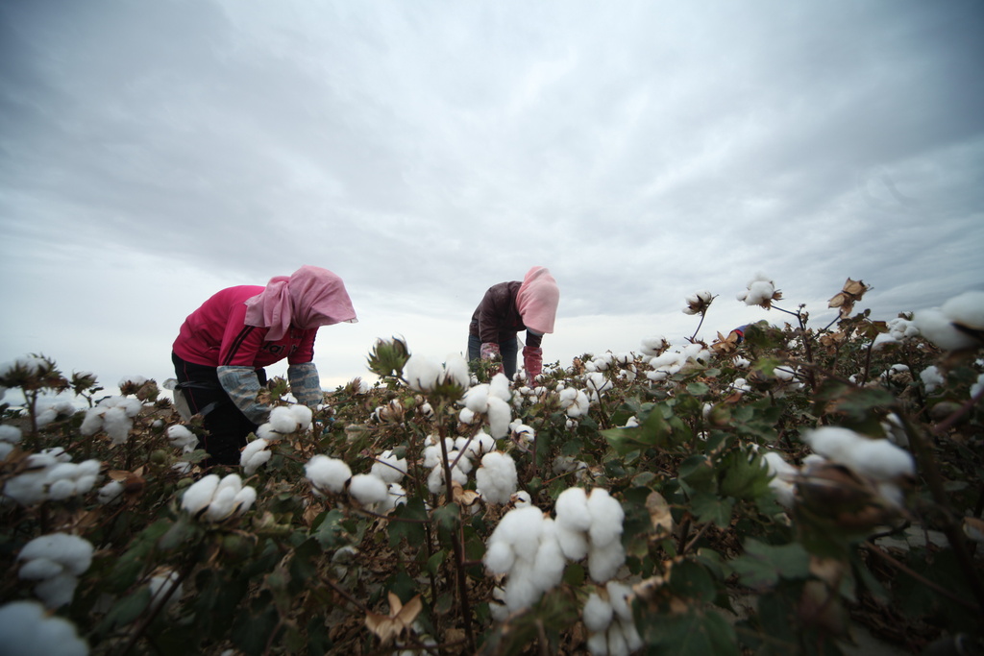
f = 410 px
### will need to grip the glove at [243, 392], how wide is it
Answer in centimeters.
Close to 13.1 cm.

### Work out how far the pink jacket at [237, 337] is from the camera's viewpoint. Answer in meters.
1.681 m, roughly.

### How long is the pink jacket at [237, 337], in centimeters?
Approximately 58.8 cm.

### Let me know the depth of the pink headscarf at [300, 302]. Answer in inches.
Approximately 72.9 in.

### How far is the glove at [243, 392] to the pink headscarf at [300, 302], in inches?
It's about 17.5 in.

